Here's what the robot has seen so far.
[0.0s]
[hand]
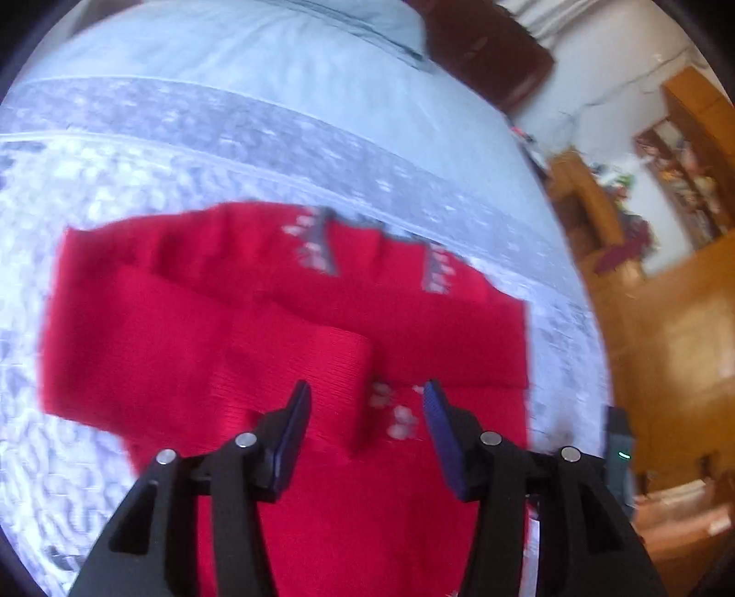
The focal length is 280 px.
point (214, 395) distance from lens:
17.4 centimeters.
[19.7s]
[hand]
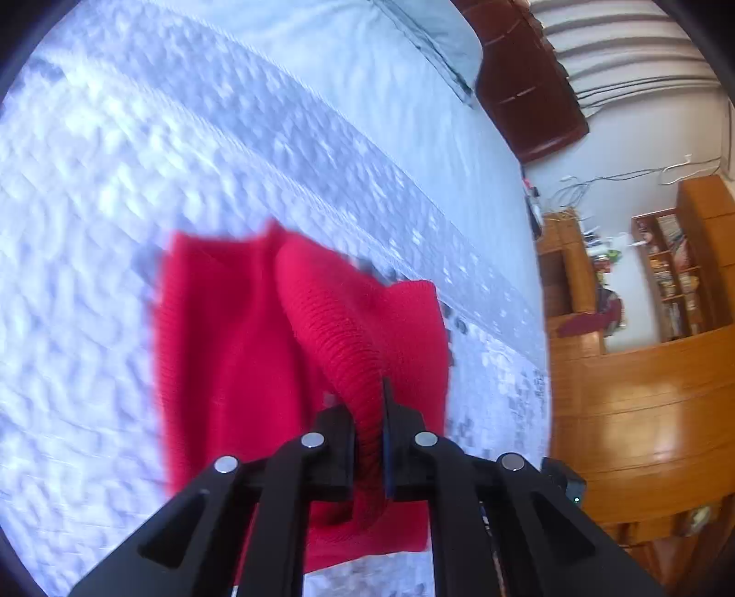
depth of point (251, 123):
20.8 centimeters.
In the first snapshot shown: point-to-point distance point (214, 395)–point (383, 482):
15.8 centimeters.
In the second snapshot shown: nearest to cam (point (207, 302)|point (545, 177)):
Point (207, 302).
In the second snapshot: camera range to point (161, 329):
13.0 centimeters.
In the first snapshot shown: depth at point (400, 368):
27.1 centimeters.
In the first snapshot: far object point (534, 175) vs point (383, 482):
Point (534, 175).
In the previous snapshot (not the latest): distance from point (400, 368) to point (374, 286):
9.2 centimeters.
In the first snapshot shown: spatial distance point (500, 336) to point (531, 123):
211.4 centimeters.
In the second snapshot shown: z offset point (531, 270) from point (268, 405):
76.0 centimeters.
